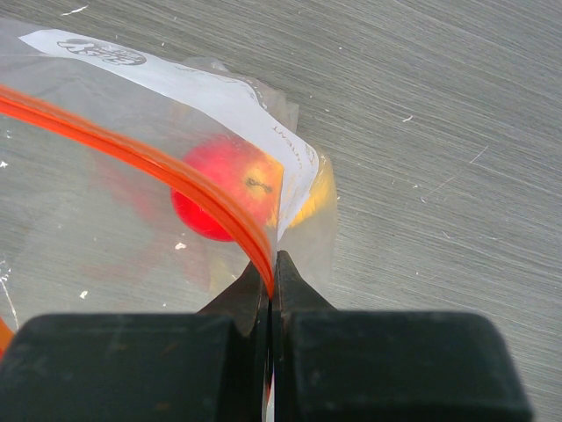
- Of point x=539, y=95 and point x=67, y=94, which one is farther from the camera?
= point x=539, y=95
- Between point x=128, y=236 and point x=550, y=280, how much farther out is the latter (cm)?
= 6.5
- please estimate depth for point x=344, y=180
In cm, please.
= 36.5
- please estimate depth for point x=397, y=236
In cm, please.
= 37.8
- what depth is point x=224, y=254 at
In cm, please.
= 35.7
- If you stretched a string from point x=397, y=236 straight to point x=67, y=94, how long would it be (cm)?
= 35.9
